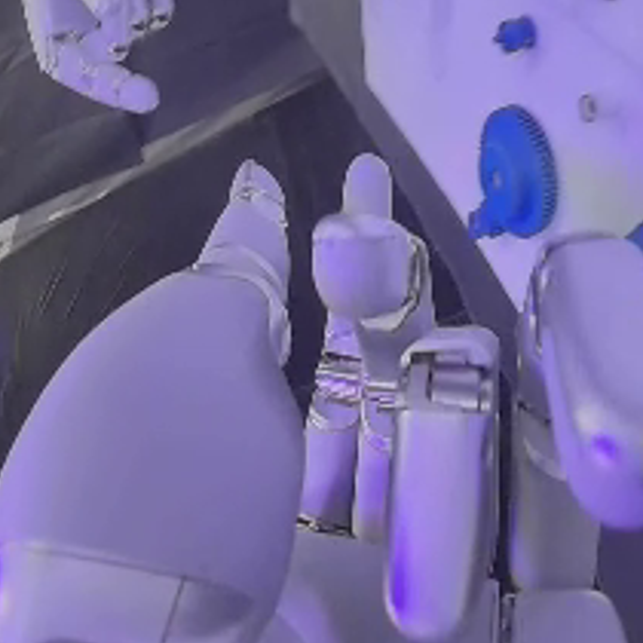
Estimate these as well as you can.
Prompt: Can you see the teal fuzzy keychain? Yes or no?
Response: no

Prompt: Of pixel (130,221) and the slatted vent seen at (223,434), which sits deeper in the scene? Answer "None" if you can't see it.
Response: None

